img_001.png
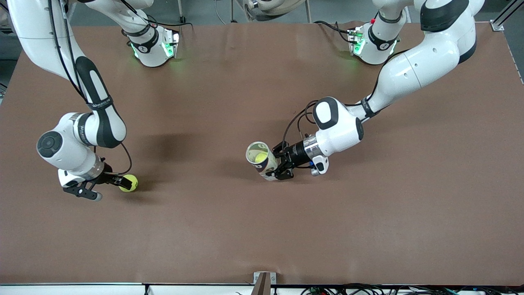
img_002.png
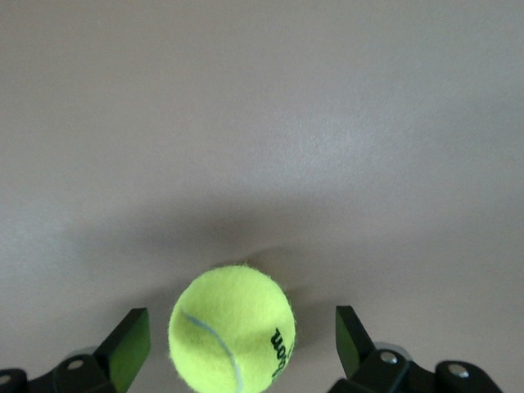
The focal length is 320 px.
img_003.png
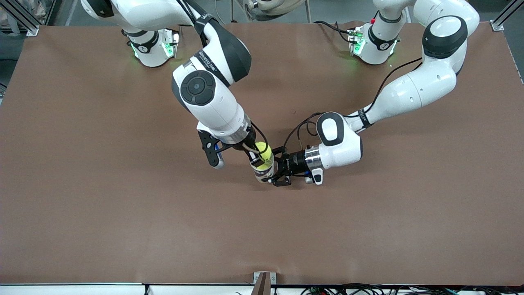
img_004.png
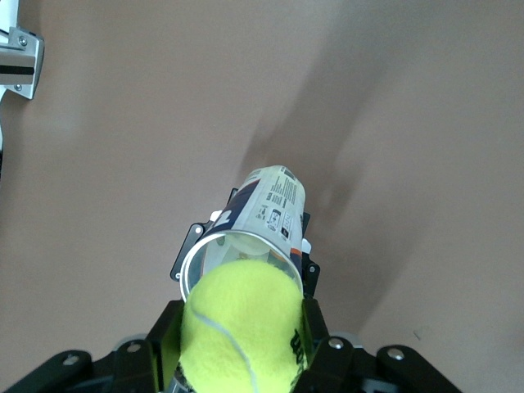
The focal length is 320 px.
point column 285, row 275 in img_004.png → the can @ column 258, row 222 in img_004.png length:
1.8 inches
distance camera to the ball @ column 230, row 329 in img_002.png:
5.9 inches
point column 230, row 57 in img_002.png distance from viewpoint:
7.9 inches
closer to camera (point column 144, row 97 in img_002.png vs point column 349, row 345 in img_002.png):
Point column 349, row 345 in img_002.png
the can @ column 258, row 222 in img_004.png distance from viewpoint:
7.6 inches
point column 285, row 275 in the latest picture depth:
6.1 inches
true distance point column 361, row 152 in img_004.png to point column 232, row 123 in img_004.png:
6.6 inches
